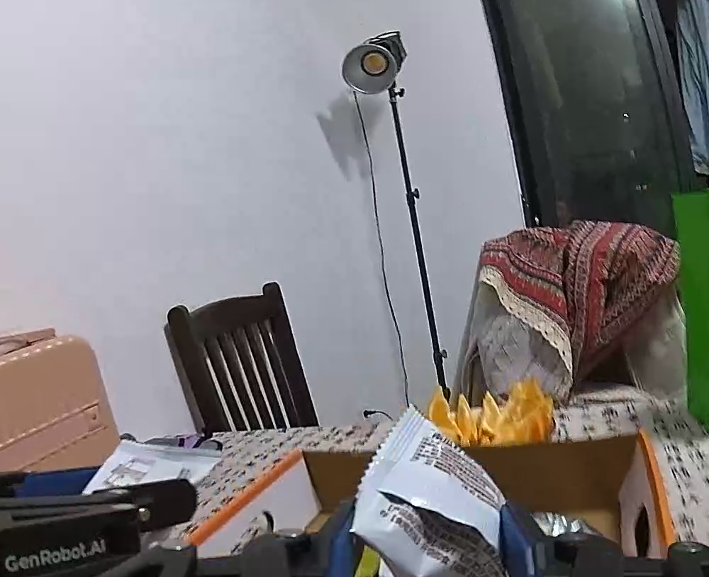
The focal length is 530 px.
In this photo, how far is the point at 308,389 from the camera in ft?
4.859

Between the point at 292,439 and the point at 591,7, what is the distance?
198.3cm

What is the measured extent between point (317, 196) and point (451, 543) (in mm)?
1654

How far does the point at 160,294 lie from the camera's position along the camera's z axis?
3.362 feet

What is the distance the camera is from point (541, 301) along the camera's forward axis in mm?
1125

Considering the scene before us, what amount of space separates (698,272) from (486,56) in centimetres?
163.9

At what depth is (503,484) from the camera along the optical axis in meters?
0.419

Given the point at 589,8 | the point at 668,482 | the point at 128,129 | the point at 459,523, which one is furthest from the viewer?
the point at 589,8

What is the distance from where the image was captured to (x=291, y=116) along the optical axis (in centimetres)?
162.7

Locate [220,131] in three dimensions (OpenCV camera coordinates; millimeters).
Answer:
(-346, -408, 1287)

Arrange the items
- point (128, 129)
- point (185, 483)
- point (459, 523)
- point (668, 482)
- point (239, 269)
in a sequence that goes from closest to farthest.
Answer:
point (459, 523)
point (185, 483)
point (668, 482)
point (128, 129)
point (239, 269)

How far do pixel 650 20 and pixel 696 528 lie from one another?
2.039 m

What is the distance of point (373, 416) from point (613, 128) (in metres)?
1.425

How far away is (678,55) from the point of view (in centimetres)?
209.3

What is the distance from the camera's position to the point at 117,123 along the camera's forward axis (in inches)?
38.01

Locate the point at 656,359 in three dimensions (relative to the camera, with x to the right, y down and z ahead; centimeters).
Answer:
(70.6, 14.6, 108.7)

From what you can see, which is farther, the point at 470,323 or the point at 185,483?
the point at 470,323

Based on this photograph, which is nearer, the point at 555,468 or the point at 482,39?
the point at 555,468

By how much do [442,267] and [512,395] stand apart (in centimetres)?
127.3

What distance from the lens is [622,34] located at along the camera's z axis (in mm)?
1732

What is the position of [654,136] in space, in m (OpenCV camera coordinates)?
(1.110, -0.636, 1.739)

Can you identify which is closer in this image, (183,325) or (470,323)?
(183,325)

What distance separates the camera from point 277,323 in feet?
4.355
